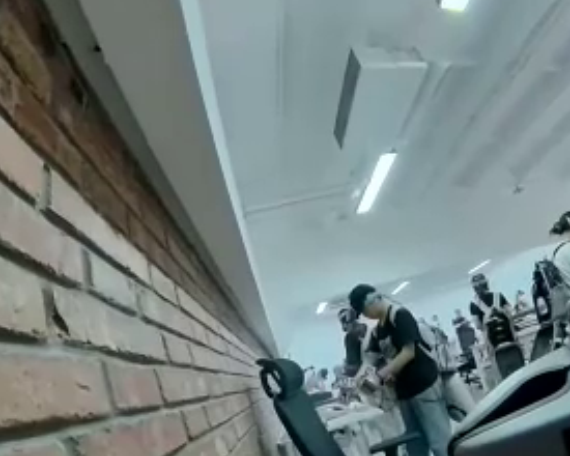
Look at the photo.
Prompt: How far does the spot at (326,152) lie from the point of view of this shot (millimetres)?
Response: 3253

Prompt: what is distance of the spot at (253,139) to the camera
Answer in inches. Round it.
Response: 116

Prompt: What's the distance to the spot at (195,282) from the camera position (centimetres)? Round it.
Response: 80

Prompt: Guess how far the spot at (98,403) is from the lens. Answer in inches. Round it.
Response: 9

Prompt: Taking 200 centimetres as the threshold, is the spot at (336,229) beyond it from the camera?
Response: Yes.

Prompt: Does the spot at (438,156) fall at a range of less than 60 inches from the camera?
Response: No.

